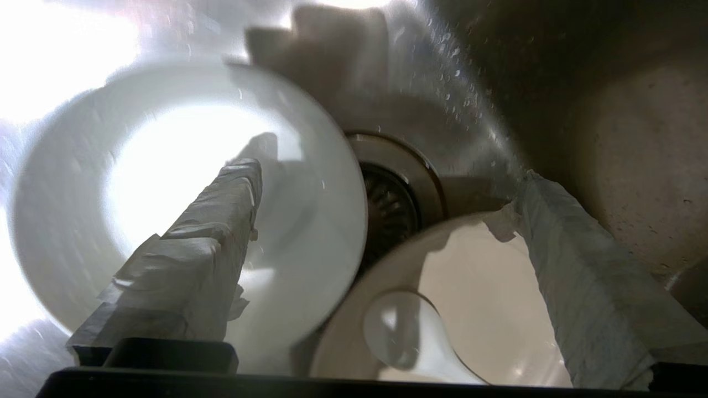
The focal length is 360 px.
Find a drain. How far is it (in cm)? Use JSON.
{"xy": [394, 225], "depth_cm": 20.8}
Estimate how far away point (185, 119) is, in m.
0.164
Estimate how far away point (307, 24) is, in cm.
17.7
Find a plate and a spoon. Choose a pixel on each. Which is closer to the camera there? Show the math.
Plate: pixel (136, 145), depth ≈ 15.8 cm
Spoon: pixel (406, 339), depth ≈ 22.3 cm
Compare the depths: 15.8 < 22.3
Closer to the camera: plate
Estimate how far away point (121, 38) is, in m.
0.154
